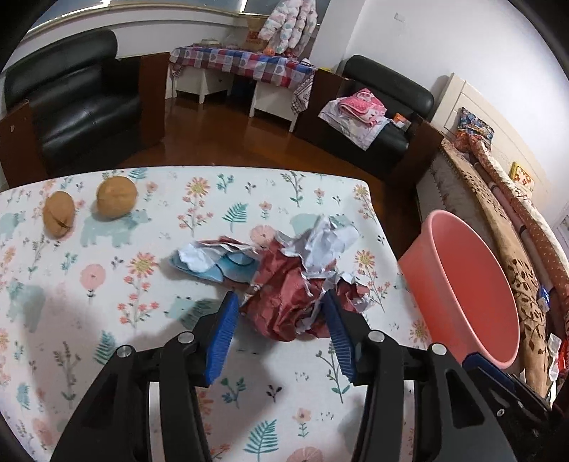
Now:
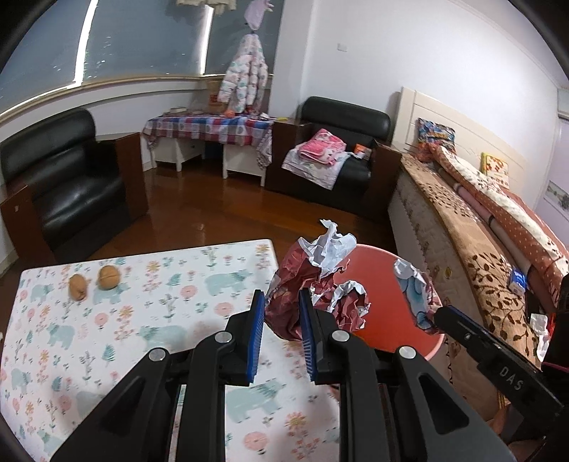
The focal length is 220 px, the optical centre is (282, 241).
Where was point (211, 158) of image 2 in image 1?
[237, 96]
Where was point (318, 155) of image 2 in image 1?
[360, 112]
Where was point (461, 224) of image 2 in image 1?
[501, 224]
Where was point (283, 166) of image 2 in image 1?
[320, 115]
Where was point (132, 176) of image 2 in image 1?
[152, 98]
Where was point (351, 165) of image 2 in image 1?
[391, 132]
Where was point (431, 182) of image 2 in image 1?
[470, 172]
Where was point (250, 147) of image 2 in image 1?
[286, 89]
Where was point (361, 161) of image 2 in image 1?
[400, 131]
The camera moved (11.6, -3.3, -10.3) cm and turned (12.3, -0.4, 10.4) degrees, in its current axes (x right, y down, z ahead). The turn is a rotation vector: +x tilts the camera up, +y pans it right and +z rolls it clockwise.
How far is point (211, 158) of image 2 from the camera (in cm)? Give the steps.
In image 1: (237, 96)
Lens distortion: too large to triangulate
Depth ≈ 218.1 cm
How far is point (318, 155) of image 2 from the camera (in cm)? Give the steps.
In image 1: (360, 112)
Lens distortion: too large to triangulate
Depth ≈ 133.5 cm
